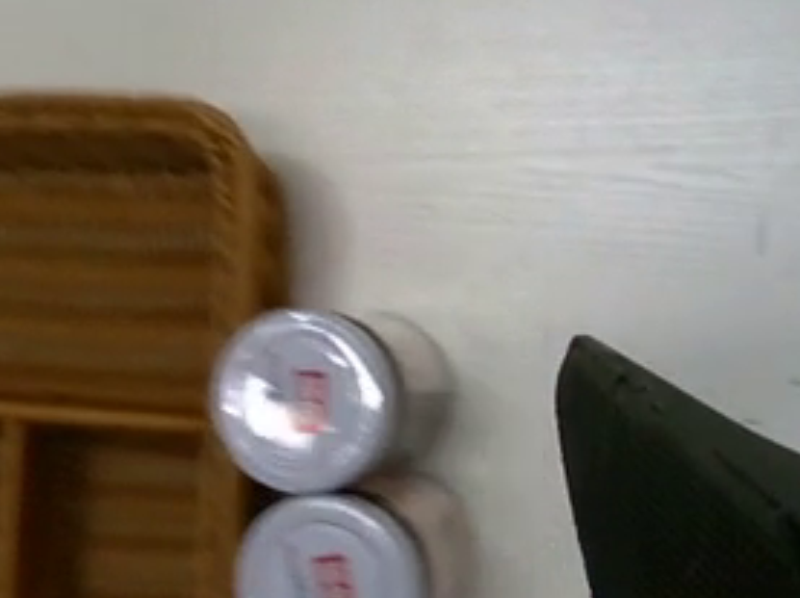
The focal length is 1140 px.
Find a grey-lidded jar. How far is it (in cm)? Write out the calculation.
Location: (319, 397)
Endpoints: (330, 313), (330, 489)
Span in pixels = 489 - 313 = 176 px
Real span ≈ 5.8 cm
Depth = focal length * real span / span in pixels = 1140 * 5.8 / 176 = 37.6 cm
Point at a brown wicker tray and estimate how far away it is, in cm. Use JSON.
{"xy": [50, 258], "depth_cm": 52.6}
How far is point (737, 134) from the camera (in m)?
0.43
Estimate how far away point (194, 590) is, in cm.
48.0
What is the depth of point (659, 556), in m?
0.11
